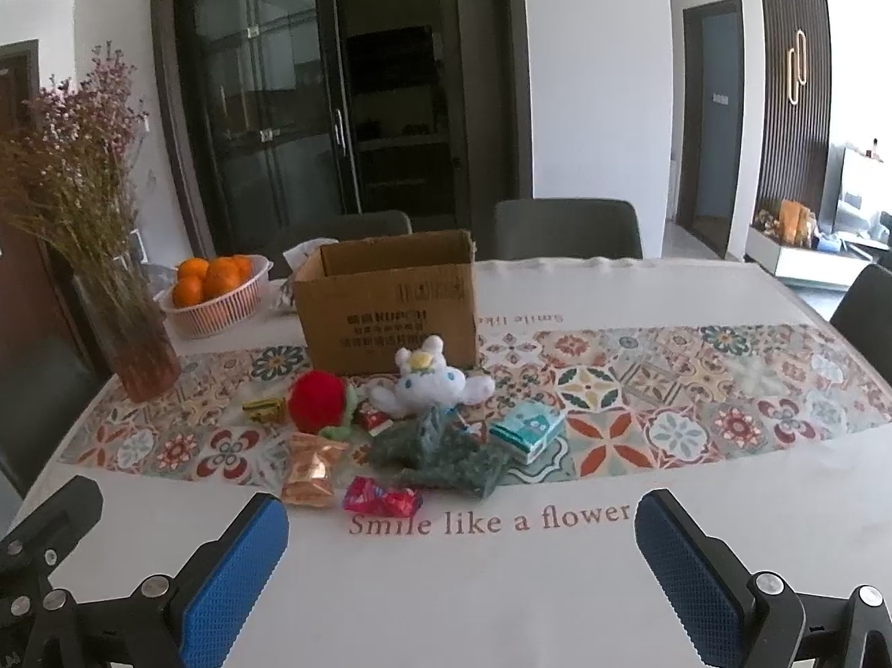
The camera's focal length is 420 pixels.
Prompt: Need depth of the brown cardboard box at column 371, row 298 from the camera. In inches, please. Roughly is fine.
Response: About 20 inches

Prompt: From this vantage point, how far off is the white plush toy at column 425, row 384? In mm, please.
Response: About 486 millimeters

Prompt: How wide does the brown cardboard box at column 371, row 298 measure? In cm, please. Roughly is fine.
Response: About 23 centimeters

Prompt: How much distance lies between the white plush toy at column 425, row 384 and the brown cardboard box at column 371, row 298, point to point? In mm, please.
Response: About 130 millimeters

